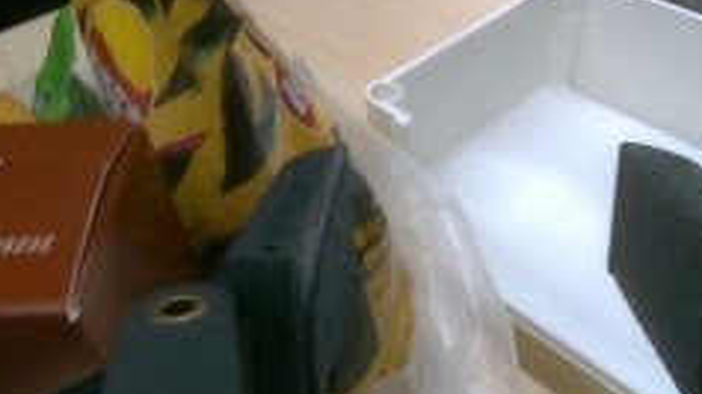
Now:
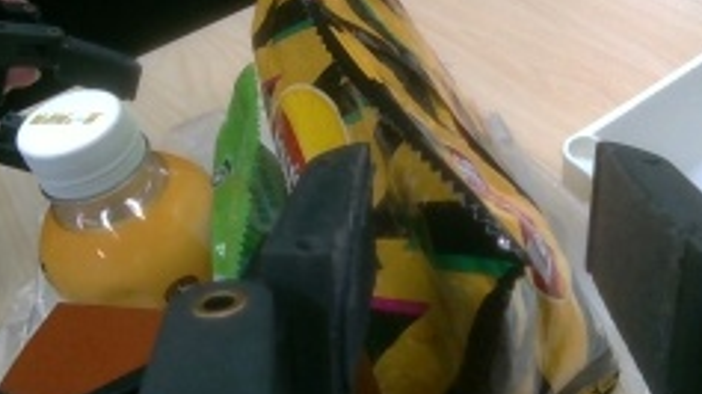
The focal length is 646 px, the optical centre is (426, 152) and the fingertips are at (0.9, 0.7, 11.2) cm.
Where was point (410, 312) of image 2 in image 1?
[193, 147]
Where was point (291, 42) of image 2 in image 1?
out of view
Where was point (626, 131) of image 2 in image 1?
[421, 81]
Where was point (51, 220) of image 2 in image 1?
out of view
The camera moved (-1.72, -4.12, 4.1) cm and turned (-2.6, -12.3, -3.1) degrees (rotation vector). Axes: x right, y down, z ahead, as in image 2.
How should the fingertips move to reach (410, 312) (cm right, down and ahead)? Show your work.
Same point in image 1: (193, 147)
Lens distortion: small
With the camera's turn undone = (193, 147) rotated by (2.6, 12.3, 3.1) degrees = (342, 110)
Shift in y = 110 − 312 = -202 px
Pixels from centre = 110 − 152 = -42 px
Depth = (focal length × move down − pixels from centre × move ahead) / shift = (646 × (-4.12) − (-42) × 4.1) / (-202) = (-2661.52 − (-172.2)) / (-202) = -2489.32 / (-202) = 12.3 cm
Right of the camera = (x − centre x) × depth / focal length = (410 − 426) × 12.3 / 646 = -0.3 cm
Down from the camera = (y − centre y) × depth / focal length = (312 − 152) × 12.3 / 646 = 3.0 cm
From the fingertips = (right, down, depth) − fingertips = (-0.3, 3.0, 12.3) − (0.9, 0.7, 11.2) = (-1.2, 2.3, 1.1) cm
Would the fingertips close on that exact spot? no
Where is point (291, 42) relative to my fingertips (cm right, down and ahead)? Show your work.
Same point in image 1: out of view, so can't triangulate
Estimated depth ≈ 17.4 cm
Right of the camera = (x − centre x) × depth / focal length = (291 − 426) × 17.4 / 646 = -3.6 cm
Down from the camera = (y − centre y) × depth / focal length = (42 − 152) × 17.4 / 646 = -3.0 cm
From the fingertips = (right, down, depth) − fingertips = (-3.6, -3.0, 17.4) − (0.9, 0.7, 11.2) = (-4.5, -3.7, 6.2) cm
Would the fingertips close on that exact spot? no
